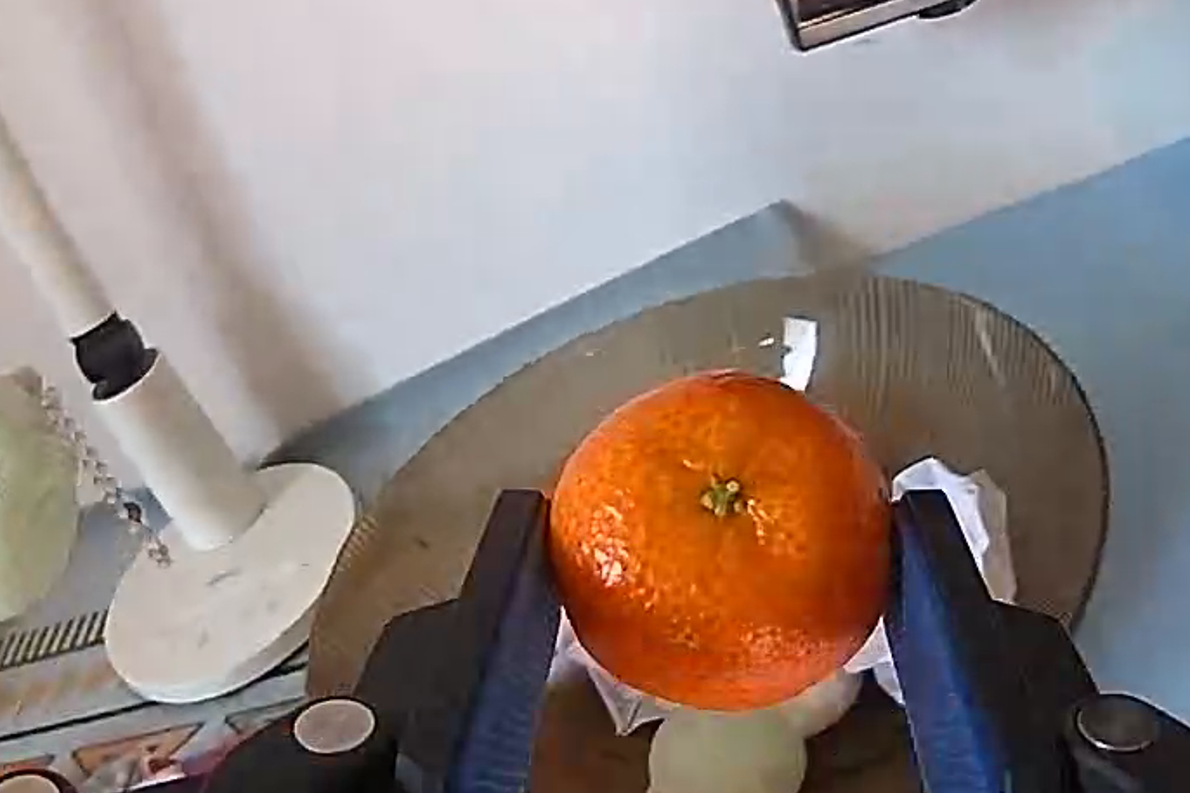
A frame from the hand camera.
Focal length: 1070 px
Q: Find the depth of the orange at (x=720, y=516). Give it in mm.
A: 111 mm
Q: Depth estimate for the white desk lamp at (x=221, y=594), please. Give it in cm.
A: 46.2 cm
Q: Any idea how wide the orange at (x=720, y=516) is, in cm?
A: 3.8 cm
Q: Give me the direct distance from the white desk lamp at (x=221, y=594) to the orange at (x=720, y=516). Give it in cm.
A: 44.7 cm
